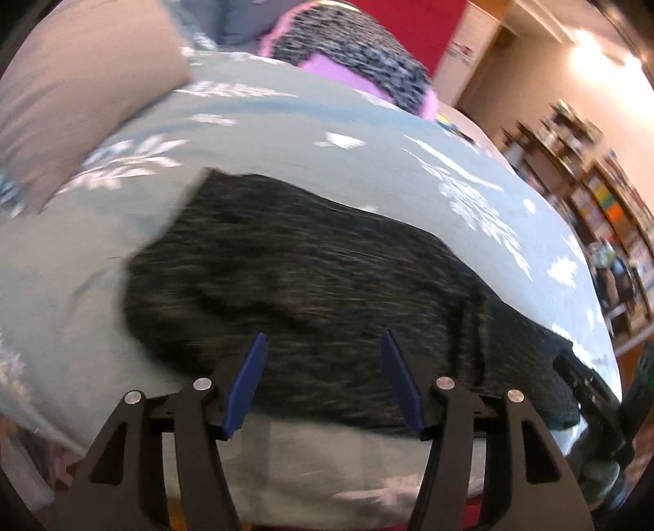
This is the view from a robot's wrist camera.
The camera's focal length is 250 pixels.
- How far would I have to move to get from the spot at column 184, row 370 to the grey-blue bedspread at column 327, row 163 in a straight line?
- approximately 32.0 cm
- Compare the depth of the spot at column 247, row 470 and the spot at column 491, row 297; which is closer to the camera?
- the spot at column 247, row 470
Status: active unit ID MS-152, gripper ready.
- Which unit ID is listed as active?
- The active unit ID is MS-152.
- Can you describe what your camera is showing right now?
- I'm looking at a bed with a dark, folded piece of fabric lying across it and my gripper's fingers in front. There are pillows and another bundle of fabric towards the back of the bed. Crowded bookshelves stand against the wall on the right.
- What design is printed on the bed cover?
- It has a pattern of pale, whitish leaves and sprigs.
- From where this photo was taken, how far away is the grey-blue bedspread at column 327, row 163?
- approximately 34.7 cm
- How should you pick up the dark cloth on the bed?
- Pinch an edge gently and lift slowly.
